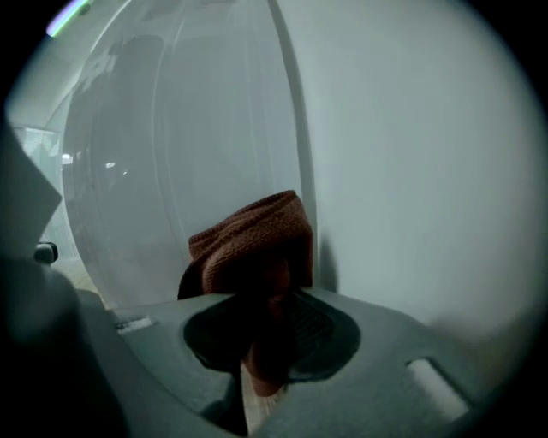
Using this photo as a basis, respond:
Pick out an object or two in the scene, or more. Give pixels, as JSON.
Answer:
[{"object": "reddish-brown cloth", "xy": [253, 240]}]

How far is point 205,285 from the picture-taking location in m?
0.079

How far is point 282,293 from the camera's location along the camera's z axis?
3.61 inches

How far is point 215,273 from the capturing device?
0.078 meters

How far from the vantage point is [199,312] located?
55 mm

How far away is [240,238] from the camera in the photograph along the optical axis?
3.34 inches

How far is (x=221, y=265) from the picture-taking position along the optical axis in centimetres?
7.9

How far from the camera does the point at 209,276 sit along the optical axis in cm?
7.8
